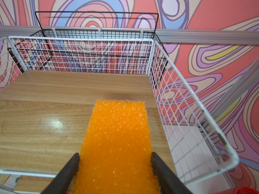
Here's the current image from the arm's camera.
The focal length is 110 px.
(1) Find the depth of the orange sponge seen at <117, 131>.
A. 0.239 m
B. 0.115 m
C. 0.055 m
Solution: B.
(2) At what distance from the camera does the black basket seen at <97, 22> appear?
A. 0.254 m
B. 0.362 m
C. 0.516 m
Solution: B.
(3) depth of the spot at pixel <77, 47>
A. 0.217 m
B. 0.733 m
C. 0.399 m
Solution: C.
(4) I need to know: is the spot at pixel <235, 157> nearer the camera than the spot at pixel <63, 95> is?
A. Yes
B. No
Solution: A.
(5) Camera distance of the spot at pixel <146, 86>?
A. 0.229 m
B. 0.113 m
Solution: A.
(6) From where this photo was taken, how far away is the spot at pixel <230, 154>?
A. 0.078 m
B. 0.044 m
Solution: A.
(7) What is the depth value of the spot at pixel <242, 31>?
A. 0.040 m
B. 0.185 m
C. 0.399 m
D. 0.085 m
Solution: C.
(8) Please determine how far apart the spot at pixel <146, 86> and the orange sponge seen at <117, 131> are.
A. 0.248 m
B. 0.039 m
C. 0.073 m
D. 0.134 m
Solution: D.
